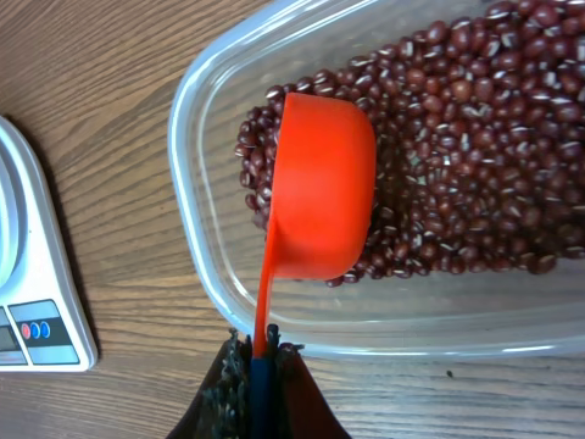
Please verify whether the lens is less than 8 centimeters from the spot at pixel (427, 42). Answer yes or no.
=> no
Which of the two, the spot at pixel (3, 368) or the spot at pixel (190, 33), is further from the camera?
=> Comparing how far the spot at pixel (3, 368) and the spot at pixel (190, 33) are from the camera, the farther is the spot at pixel (3, 368).
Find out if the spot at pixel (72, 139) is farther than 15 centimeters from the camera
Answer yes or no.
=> yes
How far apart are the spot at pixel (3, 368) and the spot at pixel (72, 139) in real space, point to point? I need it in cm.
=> As the crow flies, the spot at pixel (3, 368) to the spot at pixel (72, 139) is 23.2 centimeters.
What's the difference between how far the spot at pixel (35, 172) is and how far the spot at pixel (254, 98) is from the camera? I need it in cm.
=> The depth of the spot at pixel (35, 172) exceeds that of the spot at pixel (254, 98) by 12.0 centimeters.
